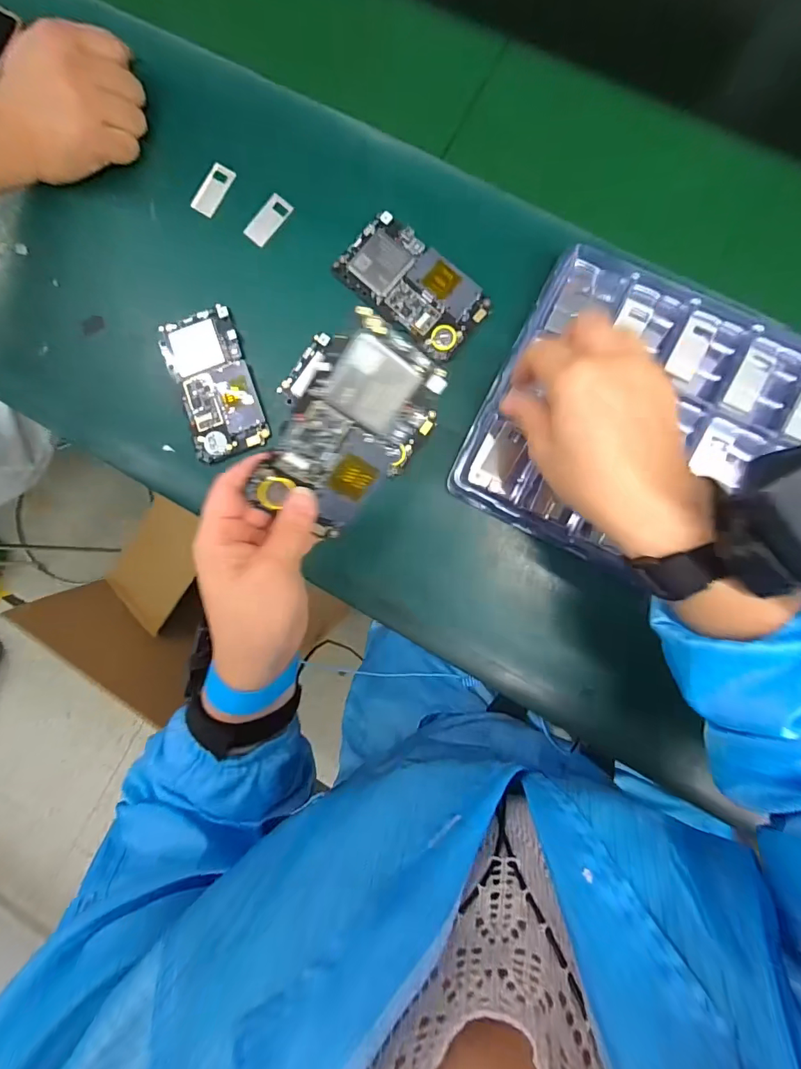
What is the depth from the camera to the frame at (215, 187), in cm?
38.7
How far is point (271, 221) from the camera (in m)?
0.379
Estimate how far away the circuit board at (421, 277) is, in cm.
36.4
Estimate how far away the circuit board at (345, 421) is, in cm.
25.9
